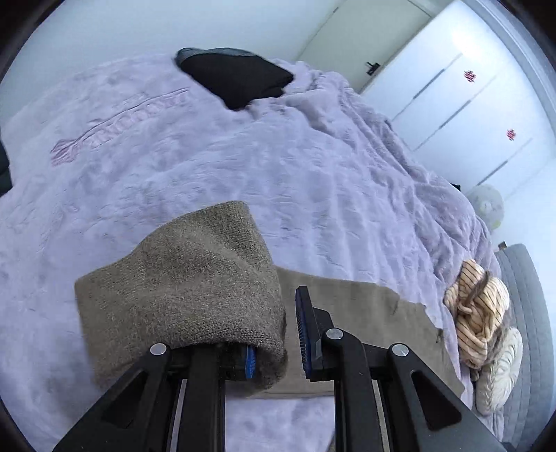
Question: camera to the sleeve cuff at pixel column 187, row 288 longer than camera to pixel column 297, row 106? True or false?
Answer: false

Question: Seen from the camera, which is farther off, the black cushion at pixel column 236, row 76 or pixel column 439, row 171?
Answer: pixel column 439, row 171

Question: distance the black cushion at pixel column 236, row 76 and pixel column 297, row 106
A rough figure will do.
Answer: about 0.16 m

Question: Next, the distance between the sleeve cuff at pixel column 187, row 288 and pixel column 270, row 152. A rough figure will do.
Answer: about 0.26 m

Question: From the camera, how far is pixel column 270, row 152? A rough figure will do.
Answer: about 0.31 m

